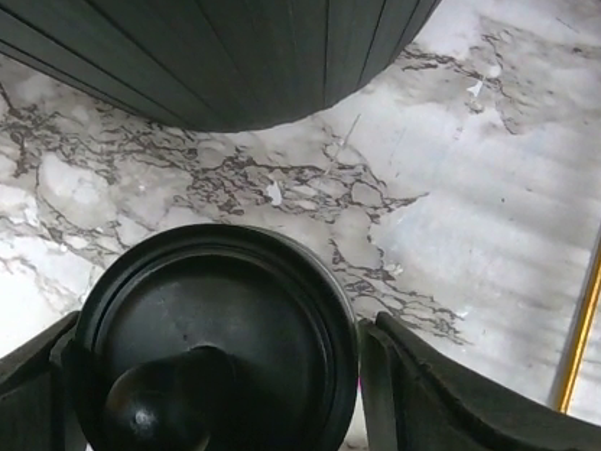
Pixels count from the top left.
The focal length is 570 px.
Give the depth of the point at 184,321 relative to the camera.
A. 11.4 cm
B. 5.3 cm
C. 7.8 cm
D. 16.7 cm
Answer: A
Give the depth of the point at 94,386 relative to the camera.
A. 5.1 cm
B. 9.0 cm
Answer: B
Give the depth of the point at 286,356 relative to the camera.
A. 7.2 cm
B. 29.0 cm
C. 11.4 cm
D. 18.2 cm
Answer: C
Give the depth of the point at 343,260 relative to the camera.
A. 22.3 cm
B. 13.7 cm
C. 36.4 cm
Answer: A
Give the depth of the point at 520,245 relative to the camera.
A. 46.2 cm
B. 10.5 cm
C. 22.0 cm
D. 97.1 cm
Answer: C
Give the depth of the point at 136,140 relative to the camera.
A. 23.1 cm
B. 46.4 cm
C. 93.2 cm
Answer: A
